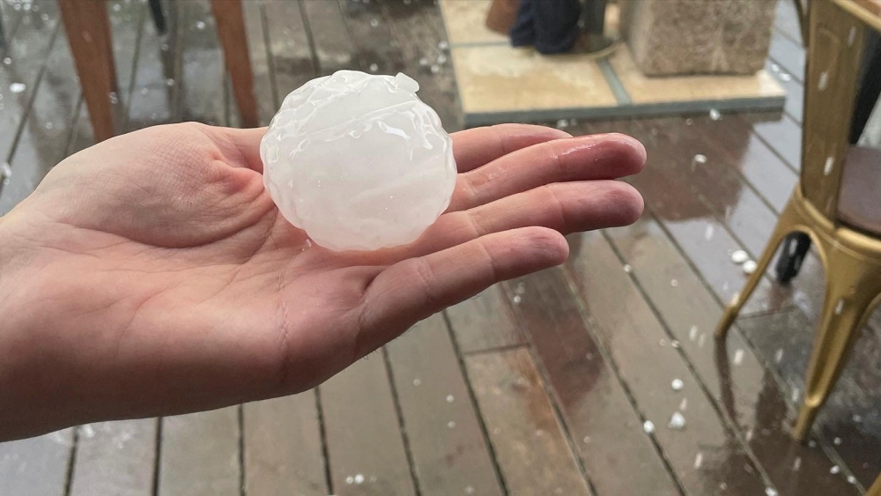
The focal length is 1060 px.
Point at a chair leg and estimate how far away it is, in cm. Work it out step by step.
Position in the image: (758, 273)
Endpoints: (719, 338), (793, 206)
Span in pixels = √((793 - 719)² + (338 - 206)²) = 151 px
Real span ≈ 34.0 cm
Distance from the camera = focal length × real span / span in pixels = 1060 × 34.0 / 151 = 238.7 cm
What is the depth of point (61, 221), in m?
1.725
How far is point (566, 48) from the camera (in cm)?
357.0
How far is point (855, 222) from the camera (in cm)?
211.8
